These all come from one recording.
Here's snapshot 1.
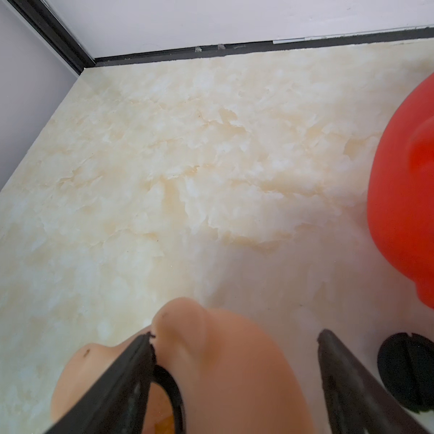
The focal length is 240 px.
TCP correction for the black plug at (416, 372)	10 cm right, 5 cm down
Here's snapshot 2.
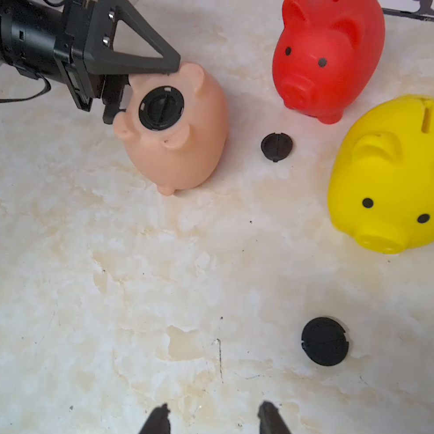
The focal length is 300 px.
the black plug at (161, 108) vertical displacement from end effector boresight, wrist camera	8 cm up
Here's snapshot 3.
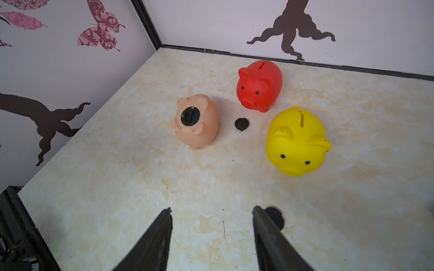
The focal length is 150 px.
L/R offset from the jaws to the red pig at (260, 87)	10 cm right
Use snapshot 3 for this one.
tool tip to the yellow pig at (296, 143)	20 cm
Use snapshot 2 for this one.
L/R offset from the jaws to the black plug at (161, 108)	5 cm left
